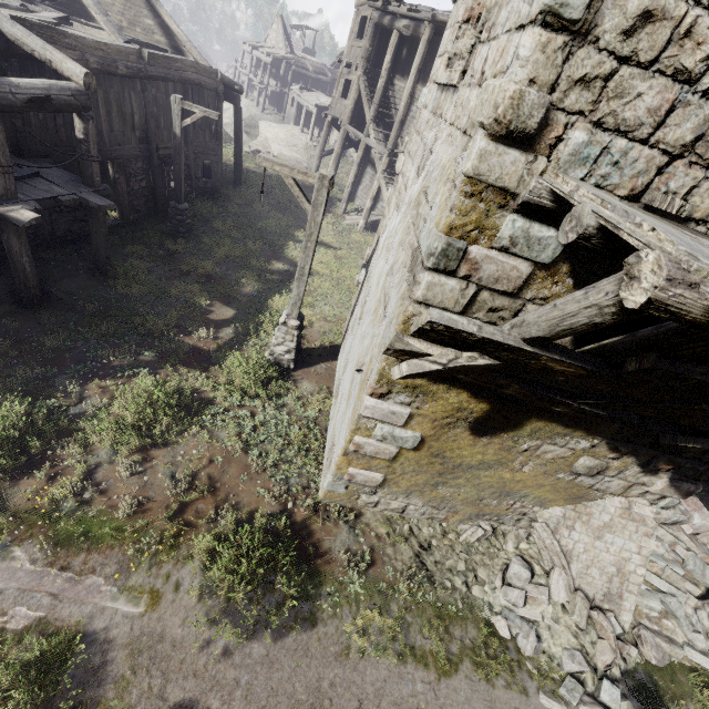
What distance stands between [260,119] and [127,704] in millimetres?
44063

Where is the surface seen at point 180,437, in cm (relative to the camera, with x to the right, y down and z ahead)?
(-372, 176, 755)

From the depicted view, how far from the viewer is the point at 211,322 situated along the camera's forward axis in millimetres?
11039

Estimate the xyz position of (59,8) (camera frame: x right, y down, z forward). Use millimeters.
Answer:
(-12492, -14648, 15000)

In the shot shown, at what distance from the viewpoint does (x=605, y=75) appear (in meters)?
2.82

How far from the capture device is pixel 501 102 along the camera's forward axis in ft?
9.49

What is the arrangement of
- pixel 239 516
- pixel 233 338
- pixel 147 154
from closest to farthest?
pixel 239 516
pixel 233 338
pixel 147 154

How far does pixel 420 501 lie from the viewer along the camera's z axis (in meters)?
6.77

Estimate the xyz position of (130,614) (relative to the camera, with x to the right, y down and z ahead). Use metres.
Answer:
(-3.13, 3.62, 4.95)

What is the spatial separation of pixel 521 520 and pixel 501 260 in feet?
18.6

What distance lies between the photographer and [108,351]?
899cm

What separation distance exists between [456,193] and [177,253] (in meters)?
12.9

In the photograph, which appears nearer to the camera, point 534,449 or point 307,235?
point 534,449

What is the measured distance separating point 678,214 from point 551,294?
1.25 m

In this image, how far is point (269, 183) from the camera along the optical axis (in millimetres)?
22734

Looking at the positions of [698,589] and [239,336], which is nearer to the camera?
[698,589]

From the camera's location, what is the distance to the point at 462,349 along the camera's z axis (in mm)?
3346

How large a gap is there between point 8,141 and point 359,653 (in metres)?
14.4

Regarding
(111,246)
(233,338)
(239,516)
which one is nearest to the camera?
(239,516)

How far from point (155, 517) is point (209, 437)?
1927mm

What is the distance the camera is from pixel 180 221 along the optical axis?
14.2 meters

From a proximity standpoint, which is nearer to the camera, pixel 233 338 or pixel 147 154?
pixel 233 338

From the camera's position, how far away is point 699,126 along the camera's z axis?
117 inches
